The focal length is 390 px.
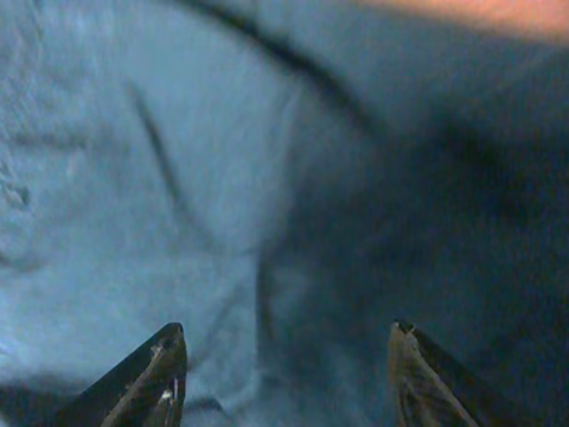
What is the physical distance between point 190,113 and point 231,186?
3.7cm

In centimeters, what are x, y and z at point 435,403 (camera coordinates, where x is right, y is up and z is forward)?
(2.4, -3.1, 6.2)

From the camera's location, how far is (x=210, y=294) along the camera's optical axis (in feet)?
0.530

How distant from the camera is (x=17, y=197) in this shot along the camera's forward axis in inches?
7.53

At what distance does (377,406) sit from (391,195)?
78 millimetres

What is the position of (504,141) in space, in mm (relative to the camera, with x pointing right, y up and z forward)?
(74, 24, 128)

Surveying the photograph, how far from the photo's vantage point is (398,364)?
81mm

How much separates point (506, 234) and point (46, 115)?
0.205 meters

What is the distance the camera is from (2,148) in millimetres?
193

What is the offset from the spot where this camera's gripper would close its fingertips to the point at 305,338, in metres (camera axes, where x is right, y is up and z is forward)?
(0.008, -0.014, 0.055)

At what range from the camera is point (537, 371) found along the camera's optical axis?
12.6cm

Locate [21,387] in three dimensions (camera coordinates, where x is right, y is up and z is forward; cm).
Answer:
(-13.3, -8.8, 19.4)

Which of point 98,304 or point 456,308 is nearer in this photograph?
point 456,308

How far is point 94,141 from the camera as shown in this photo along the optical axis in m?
0.177

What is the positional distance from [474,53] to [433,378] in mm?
112

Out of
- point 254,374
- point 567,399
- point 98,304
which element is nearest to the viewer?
point 567,399

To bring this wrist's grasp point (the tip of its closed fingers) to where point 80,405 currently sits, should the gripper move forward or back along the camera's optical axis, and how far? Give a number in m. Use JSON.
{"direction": "back", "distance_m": 0.034}

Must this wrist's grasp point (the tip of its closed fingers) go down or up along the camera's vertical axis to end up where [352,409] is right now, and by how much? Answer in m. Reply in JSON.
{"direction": "down", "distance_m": 0.040}

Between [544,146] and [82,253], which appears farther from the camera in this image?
[82,253]

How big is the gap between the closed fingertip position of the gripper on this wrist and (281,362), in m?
0.063

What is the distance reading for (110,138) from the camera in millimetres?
174

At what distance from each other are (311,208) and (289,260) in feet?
0.073

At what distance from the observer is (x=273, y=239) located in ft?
0.502

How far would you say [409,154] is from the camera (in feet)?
0.450

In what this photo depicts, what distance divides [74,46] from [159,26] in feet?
0.153

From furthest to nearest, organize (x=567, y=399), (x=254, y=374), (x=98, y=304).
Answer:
(x=98, y=304) > (x=254, y=374) > (x=567, y=399)

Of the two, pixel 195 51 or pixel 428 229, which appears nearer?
pixel 428 229
